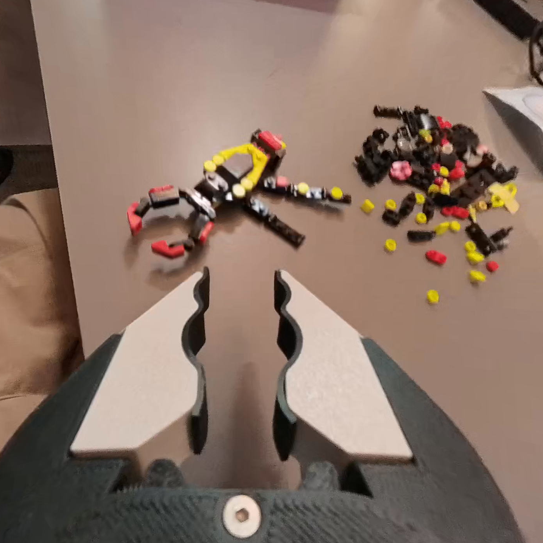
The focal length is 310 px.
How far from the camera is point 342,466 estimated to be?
6.2 centimetres

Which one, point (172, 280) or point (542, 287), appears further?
point (542, 287)

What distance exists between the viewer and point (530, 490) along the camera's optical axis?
190 millimetres

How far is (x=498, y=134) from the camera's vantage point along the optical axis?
356 millimetres

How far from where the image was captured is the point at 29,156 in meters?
0.947

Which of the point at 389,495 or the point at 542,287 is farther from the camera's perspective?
the point at 542,287

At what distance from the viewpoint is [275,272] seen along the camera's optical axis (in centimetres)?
13.8

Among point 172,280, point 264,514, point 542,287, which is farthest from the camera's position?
point 542,287

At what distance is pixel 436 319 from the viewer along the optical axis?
0.745ft

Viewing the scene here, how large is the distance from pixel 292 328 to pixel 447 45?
17.89 inches

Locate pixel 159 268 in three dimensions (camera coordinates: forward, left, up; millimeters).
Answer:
(181, 67, 1)

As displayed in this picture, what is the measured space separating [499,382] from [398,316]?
0.080 metres

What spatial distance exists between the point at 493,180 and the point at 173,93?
0.887 feet

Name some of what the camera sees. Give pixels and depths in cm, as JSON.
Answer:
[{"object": "table", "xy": [153, 48], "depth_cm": 26.0}, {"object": "lego model", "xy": [226, 189], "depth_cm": 19.4}]

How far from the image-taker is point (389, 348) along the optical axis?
0.673ft

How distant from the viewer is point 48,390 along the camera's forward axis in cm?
19.9

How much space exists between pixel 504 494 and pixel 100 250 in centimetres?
27.5

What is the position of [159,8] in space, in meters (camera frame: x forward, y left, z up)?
(0.283, 0.099, 0.223)
